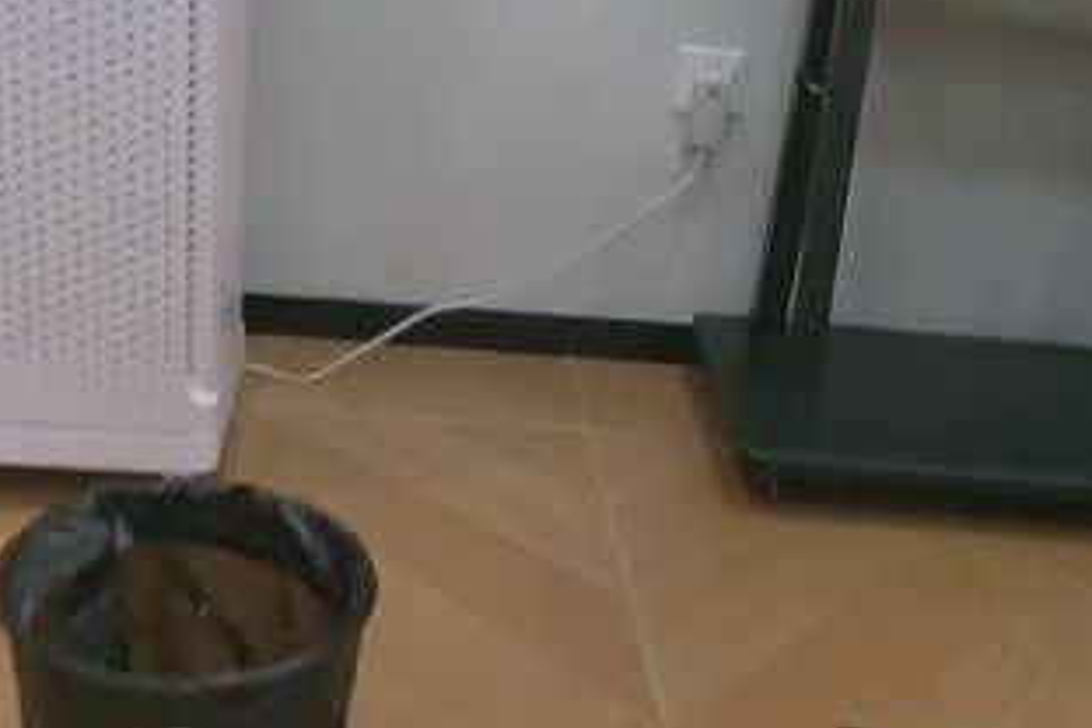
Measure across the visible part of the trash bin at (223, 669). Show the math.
Real span ≈ 20.3 cm
Edges: (4, 629), (348, 693)
Span in pixels = √((348 − 4)² + (693 − 629)²) = 350 px
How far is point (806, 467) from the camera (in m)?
1.505
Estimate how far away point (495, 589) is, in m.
1.365
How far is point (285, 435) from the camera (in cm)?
163.5
